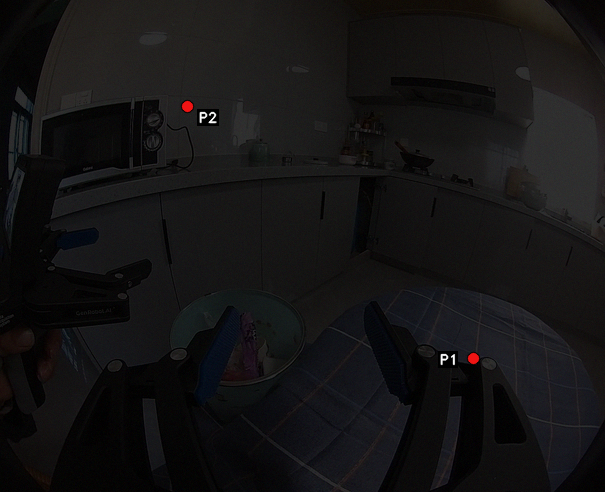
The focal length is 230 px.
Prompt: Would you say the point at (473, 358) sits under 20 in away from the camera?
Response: yes

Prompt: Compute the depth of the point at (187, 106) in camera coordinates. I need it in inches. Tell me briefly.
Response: Looks like 39.4 in.

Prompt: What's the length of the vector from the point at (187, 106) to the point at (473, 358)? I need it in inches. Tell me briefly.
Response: Roughly 58.8 in.

